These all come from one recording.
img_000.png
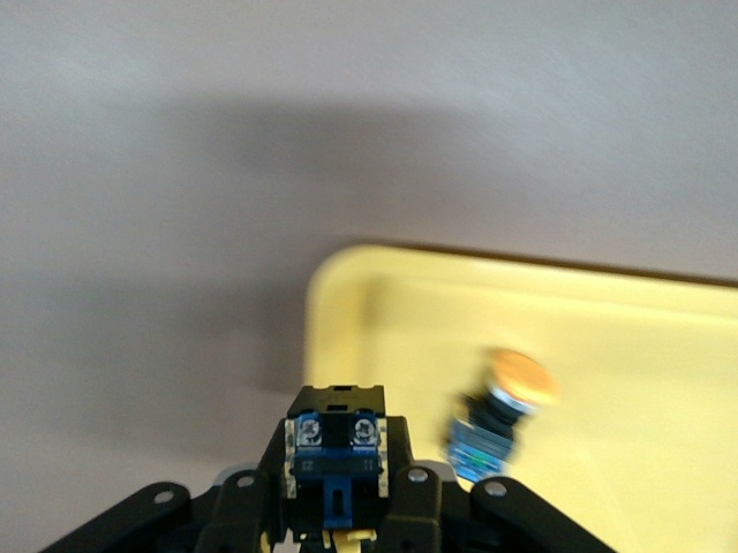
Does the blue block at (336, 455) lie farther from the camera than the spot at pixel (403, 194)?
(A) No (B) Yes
(A) No
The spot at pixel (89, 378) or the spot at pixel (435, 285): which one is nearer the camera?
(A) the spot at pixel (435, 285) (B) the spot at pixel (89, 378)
(A) the spot at pixel (435, 285)
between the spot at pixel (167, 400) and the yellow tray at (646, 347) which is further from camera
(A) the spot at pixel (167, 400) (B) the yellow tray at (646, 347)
(A) the spot at pixel (167, 400)
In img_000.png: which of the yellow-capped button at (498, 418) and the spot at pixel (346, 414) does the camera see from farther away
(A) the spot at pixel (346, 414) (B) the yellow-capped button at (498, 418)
(B) the yellow-capped button at (498, 418)
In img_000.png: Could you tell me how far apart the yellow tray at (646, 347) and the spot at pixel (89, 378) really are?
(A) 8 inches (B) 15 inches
(B) 15 inches
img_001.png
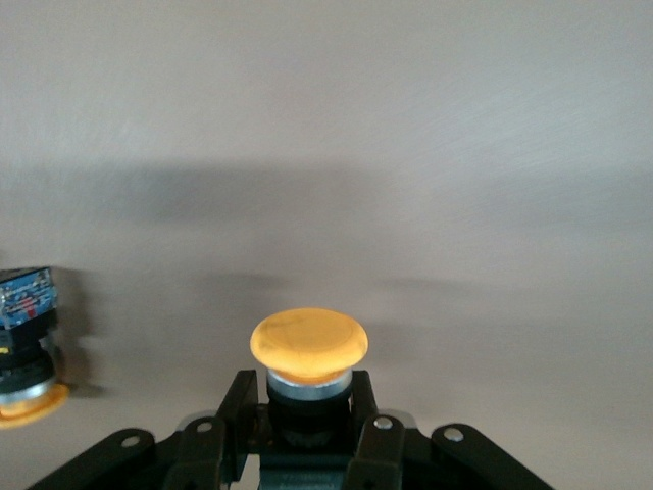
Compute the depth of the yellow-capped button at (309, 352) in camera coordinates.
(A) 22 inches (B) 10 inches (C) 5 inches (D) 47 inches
(C) 5 inches
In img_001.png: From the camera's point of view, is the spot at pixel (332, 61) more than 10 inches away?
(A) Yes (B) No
(B) No
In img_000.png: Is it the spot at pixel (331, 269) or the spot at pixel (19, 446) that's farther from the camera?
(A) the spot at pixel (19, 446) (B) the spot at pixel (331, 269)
(A) the spot at pixel (19, 446)
